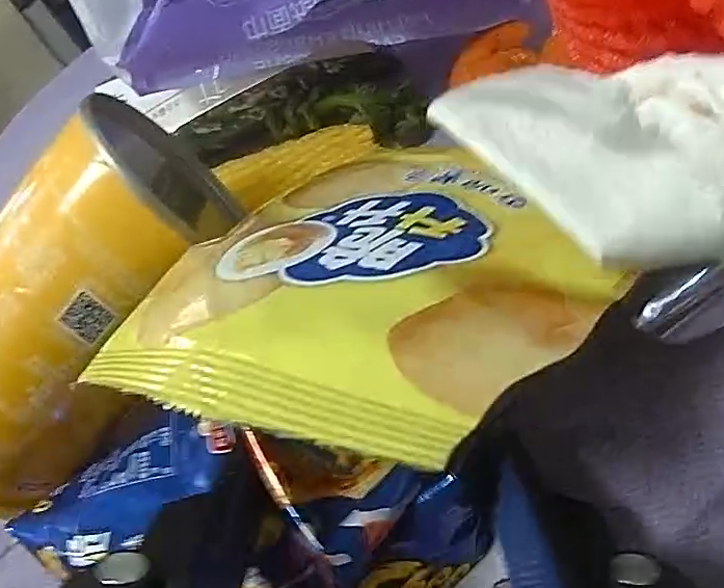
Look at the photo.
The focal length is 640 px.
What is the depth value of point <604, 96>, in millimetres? Around 73 mm.
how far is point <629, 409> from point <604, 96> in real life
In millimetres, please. Around 71 mm.
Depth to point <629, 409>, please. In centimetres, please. Around 12.0 cm.
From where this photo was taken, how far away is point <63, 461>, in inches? Around 6.2 in.
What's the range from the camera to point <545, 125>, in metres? Around 0.070 m.
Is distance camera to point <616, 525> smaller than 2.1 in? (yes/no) No.
